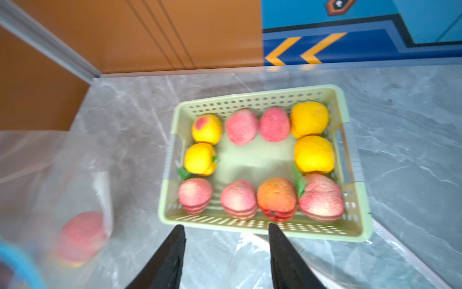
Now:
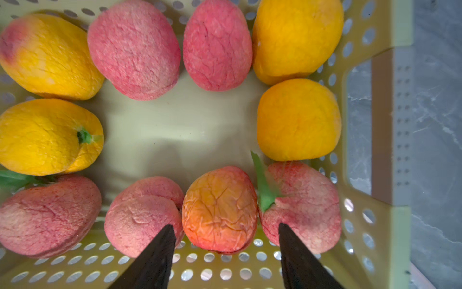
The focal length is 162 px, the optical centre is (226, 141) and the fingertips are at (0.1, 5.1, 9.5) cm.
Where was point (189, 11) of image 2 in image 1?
[262, 111]
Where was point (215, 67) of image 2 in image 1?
[274, 131]
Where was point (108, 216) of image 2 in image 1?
[224, 192]
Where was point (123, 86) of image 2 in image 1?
[237, 138]
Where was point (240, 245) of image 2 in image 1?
[288, 210]
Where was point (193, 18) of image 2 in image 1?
[265, 114]
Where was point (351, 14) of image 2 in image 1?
[331, 111]
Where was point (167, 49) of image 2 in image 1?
[255, 125]
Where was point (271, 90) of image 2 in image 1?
[299, 139]
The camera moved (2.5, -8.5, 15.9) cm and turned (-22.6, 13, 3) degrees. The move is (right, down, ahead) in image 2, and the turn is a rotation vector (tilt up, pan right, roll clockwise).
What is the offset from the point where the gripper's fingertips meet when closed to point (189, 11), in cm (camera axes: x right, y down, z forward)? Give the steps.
In image 1: (262, 111)
Lens distortion: small
With the camera's turn undone = (262, 111) rotated by (22.6, -13, -3) degrees = (223, 36)
Parallax in x = 223 - 189 = 34 px
Pixels from centre = 223 - 226 = -3 px
Depth = (focal length * move right - pixels from centre * move ahead) / parallax = (162 * 2.5 - (-3) * 15.9) / 34 = (405 - (-47.7)) / 34 = 452.7 / 34 = 13.3 cm
Right of the camera ~ -3.0 cm
Down from the camera ~ -10.0 cm
From the fingertips = (right, down, depth) - fingertips = (-3.0, -10.0, 13.3) - (0.1, 5.1, 9.5) = (-3.1, -15.1, 3.8) cm
If I closed now, would that point be between the fingertips? no
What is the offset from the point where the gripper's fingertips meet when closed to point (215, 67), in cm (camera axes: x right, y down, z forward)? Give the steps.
In image 1: (274, 131)
Lens distortion: small
With the camera's turn undone = (274, 131) rotated by (22.6, -13, -3) degrees = (236, 61)
Parallax in x = 236 - 215 = 21 px
Pixels from centre = 236 - 226 = 10 px
Depth = (focal length * move right - pixels from centre * move ahead) / parallax = (162 * 2.5 - 10 * 15.9) / 21 = (405 - 159) / 21 = 246 / 21 = 11.7 cm
Right of the camera ~ -0.7 cm
Down from the camera ~ -4.9 cm
From the fingertips = (right, down, depth) - fingertips = (-0.7, -4.9, 11.7) - (0.1, 5.1, 9.5) = (-0.8, -10.0, 2.2) cm
If I closed now, would that point be between the fingertips? no
